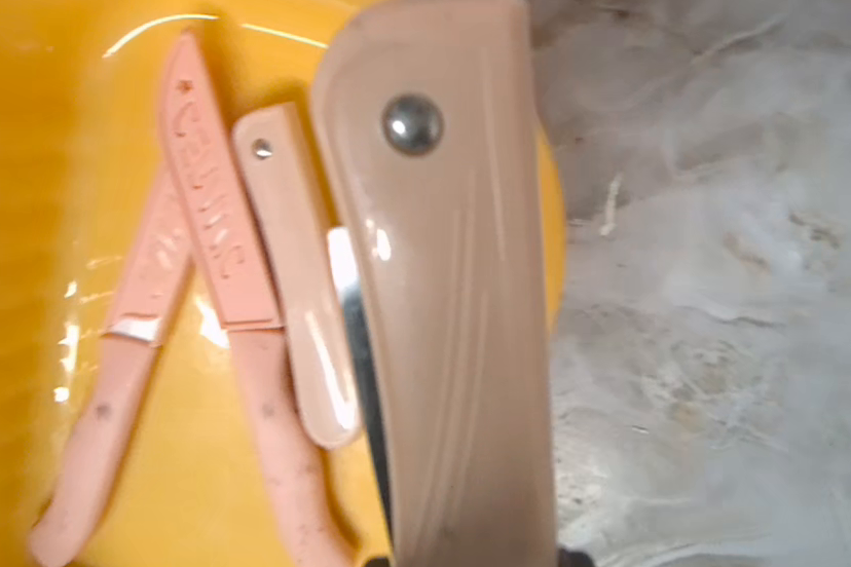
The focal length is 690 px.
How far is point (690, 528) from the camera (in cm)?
21.9
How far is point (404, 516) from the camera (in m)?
0.081
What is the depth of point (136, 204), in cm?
22.0
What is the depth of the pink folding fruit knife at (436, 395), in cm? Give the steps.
Physical size ≈ 2.2 cm
Edge pixels: (359, 405), (548, 382)
Apparent size = √((548 - 359)² + (405 - 382)²) = 190 px
Depth = focal length · physical size / apparent size = 690 · 2.2 / 190 = 8.0 cm
